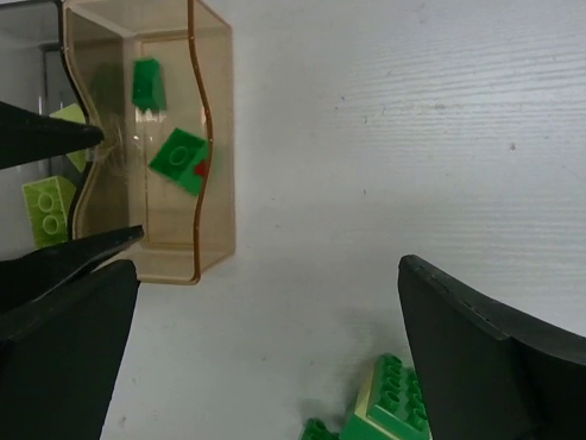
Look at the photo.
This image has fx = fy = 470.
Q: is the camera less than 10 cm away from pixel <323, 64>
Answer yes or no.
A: No.
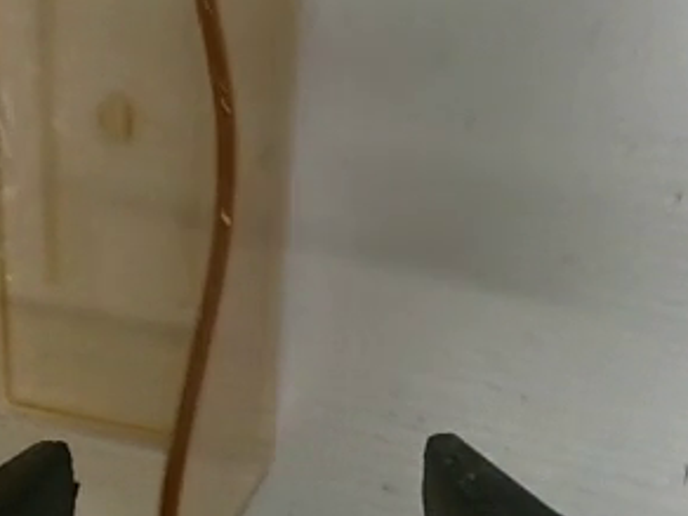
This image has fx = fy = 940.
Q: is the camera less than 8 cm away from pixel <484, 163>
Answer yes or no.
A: No.
